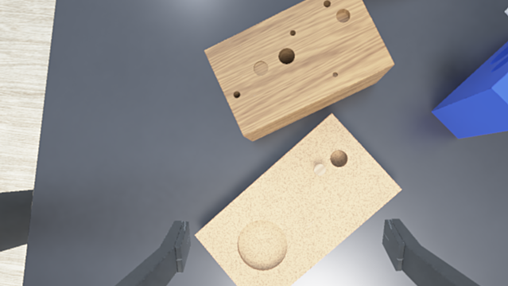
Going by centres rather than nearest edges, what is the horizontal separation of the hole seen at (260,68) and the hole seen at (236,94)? 3.3 cm
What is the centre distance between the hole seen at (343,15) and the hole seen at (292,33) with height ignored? 4.8 cm
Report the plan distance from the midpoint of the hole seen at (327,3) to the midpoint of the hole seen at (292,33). 4.1 cm
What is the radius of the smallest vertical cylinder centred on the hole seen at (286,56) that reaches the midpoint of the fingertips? 13.0 cm
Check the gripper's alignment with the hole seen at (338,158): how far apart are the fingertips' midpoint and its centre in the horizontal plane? 6.1 cm
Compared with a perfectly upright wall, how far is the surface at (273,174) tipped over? 90 deg
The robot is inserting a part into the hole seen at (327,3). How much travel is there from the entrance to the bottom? 1.2 cm
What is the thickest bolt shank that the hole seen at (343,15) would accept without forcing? 1.3 cm
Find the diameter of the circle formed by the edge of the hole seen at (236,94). 0.7 cm
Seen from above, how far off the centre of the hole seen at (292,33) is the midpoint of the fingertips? 15.2 cm
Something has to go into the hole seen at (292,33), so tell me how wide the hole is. 0.6 cm
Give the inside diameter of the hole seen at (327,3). 0.7 cm
